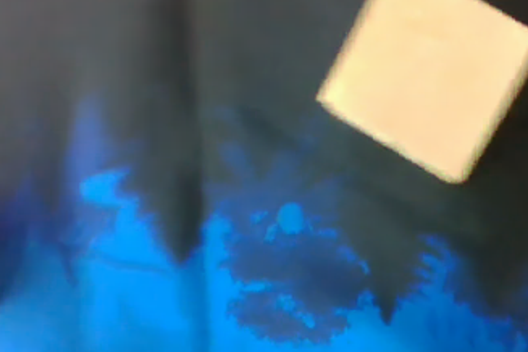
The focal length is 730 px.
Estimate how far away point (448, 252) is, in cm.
32.7
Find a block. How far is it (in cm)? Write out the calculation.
Location: (438, 57)
Edges: (354, 26), (505, 115)
Size in the image = √((505 − 354)² + (115 − 26)²) = 175 px
Real size ≈ 6.3 cm
Distance from the camera = focal length × real size / size in the image = 730 × 6.3 / 175 = 26.3 cm
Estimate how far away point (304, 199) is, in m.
0.33
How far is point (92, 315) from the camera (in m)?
0.34
